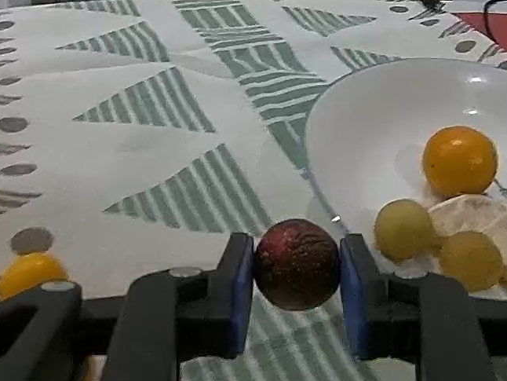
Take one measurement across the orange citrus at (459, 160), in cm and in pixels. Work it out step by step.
Actual span: about 4.0 cm
Edge pixels: (421, 167), (498, 154)
Span in the image = sqrt((498 - 421)^2 + (167 - 154)^2) = 78 px
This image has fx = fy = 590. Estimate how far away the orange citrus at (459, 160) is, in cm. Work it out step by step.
Distance from the camera = focal length * actual span / span in the image = 590 * 4.0 / 78 = 30.3 cm
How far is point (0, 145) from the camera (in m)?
0.278
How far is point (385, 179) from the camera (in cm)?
29.5
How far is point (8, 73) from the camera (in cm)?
33.9
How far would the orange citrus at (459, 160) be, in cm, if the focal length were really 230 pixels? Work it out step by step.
Distance from the camera = focal length * actual span / span in the image = 230 * 4.0 / 78 = 11.8 cm
